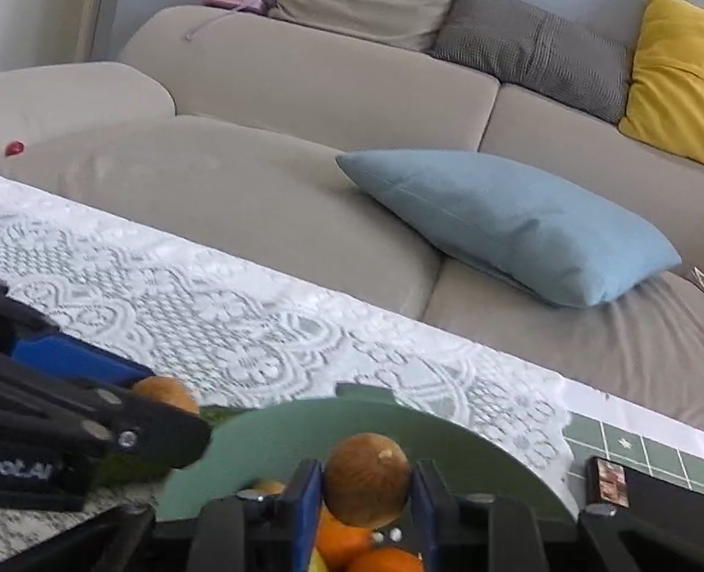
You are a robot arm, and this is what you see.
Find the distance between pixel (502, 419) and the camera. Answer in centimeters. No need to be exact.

45

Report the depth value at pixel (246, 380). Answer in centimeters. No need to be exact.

41

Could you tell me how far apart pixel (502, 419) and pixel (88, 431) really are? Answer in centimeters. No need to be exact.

40

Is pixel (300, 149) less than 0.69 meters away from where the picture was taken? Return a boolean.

False

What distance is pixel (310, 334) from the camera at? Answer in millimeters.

492

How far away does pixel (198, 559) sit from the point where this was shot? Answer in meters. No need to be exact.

0.07

